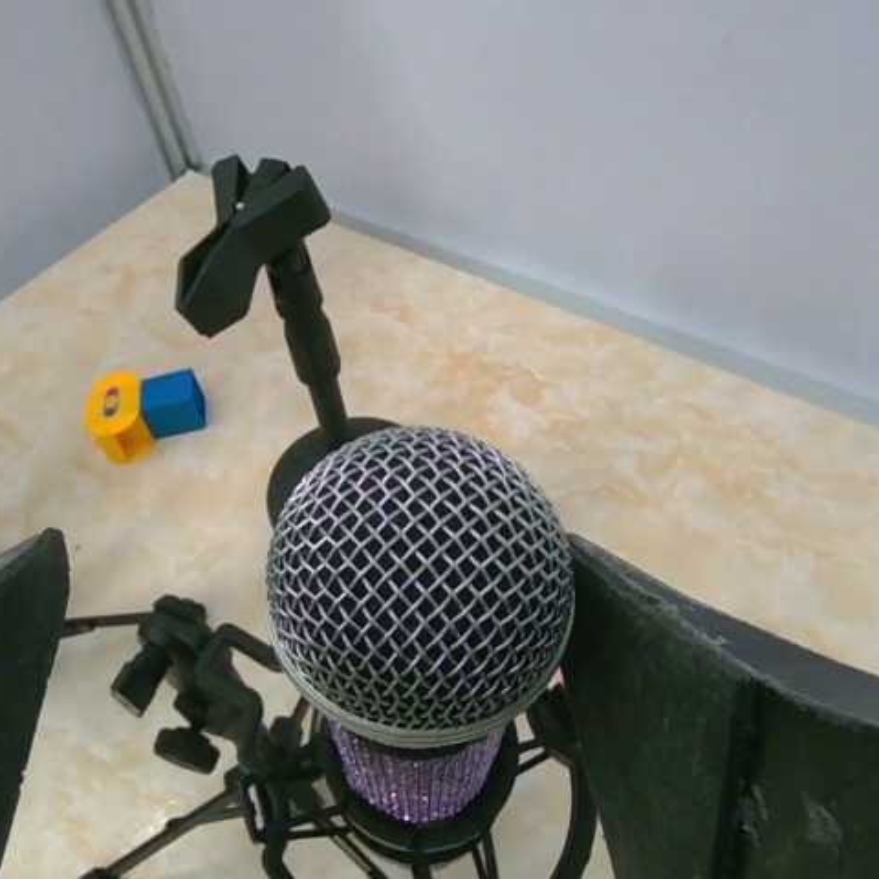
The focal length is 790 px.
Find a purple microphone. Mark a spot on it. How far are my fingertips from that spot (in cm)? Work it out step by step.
Where the fingertips would meet: pixel (305, 554), depth ≈ 14.9 cm
Purple microphone: pixel (420, 577), depth ≈ 10.9 cm
Forward = object depth - fingertip depth = 10.9 - 14.9 = -4.0 cm
Right of the fingertips ≈ 1.7 cm
Down from the fingertips ≈ -0.2 cm
Distance = √(forward² + right² + down²) = √((-4.0)² + 1.7² + (-0.2)²) = 4.4 cm
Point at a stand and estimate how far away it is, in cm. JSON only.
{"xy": [284, 751], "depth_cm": 21.5}
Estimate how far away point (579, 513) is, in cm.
46.3
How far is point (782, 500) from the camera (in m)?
0.441
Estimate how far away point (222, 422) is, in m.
0.571
